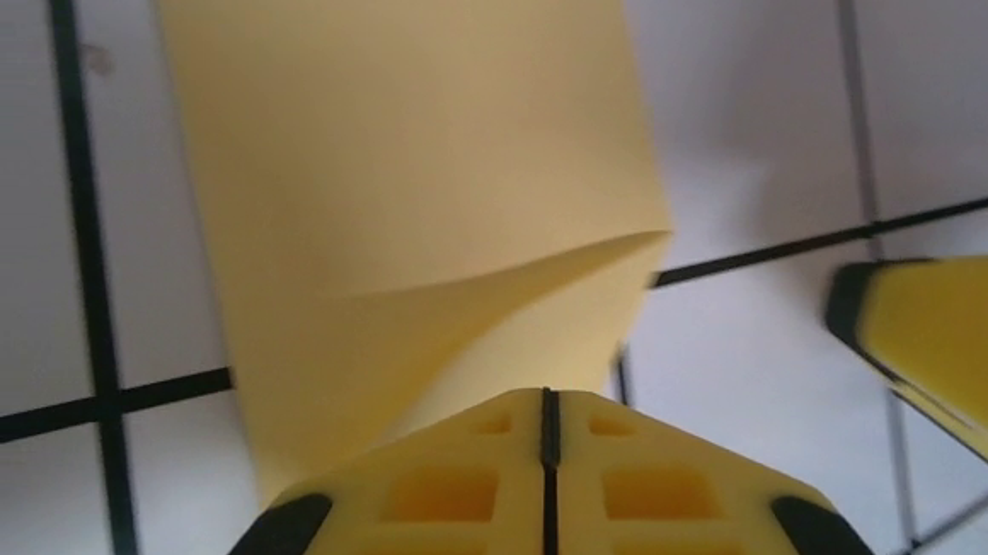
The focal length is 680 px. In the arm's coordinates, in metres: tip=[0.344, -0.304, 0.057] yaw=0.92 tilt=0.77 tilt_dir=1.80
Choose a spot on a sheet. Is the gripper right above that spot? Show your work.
Sheet: at (394, 106)
Spot straight below the gripper: (425, 370)
Gap right in the image ≈ -0.007 m
Gap up in the image ≈ 0.052 m
Image right, in the arm's axes = (cos(yaw), sin(yaw)) = (cos(0.92), sin(0.92)) = (0.606, 0.796)
Image up, in the arm's axes = (-sin(yaw), cos(yaw)) = (-0.796, 0.606)
Move = gap right × image right + gap up × image up = -0.007 × (0.606, 0.796) + 0.052 × (-0.796, 0.606) = (-0.046, 0.026) m
Goal = tip + move = (0.344, -0.304) + (-0.046, 0.026) = (0.298, -0.278) m
Length of the move = √((-0.046)² + 0.026²) = 0.053 m
Lined up (within 0.02 m)? 0.053 ≥ 0.02, so no
